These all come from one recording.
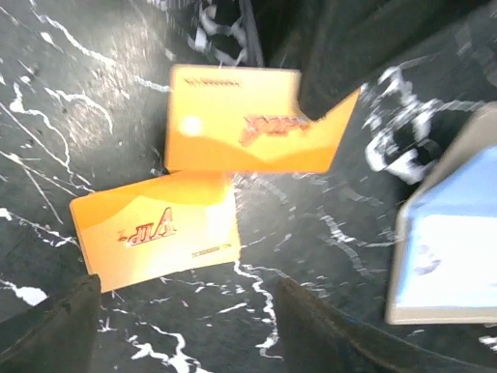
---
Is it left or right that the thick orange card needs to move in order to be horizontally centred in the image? right
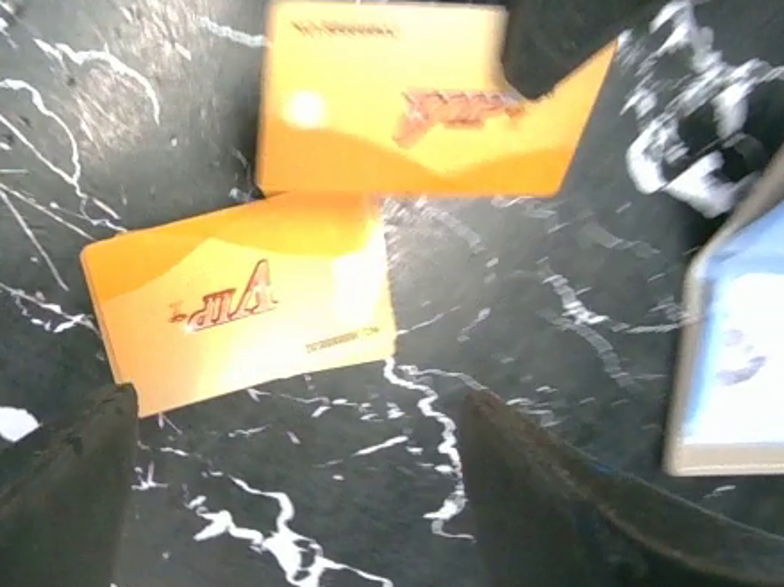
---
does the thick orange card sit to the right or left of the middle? left
